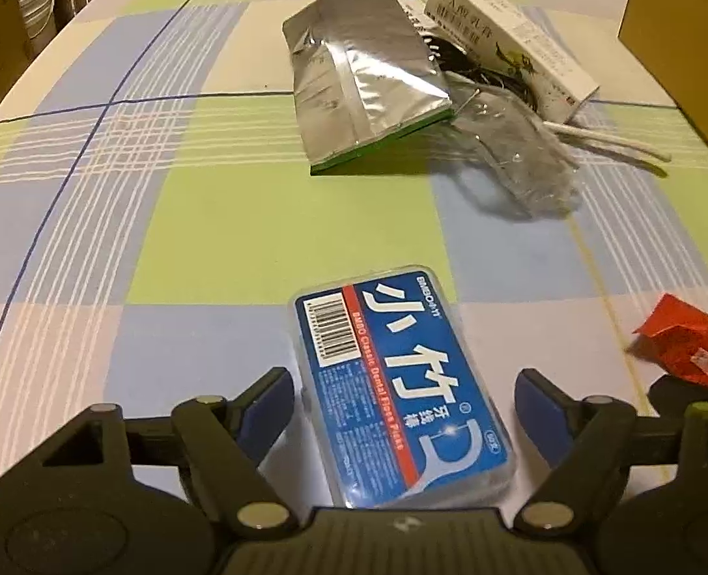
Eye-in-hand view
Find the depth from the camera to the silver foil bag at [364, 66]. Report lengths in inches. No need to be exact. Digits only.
10
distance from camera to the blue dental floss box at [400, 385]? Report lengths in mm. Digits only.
137
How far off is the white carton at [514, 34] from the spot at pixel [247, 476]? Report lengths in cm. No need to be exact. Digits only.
28
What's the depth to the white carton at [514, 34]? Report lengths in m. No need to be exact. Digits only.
0.25
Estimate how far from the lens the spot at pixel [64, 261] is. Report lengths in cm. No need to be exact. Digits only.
22
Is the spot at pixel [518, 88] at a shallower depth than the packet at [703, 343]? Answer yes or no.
no
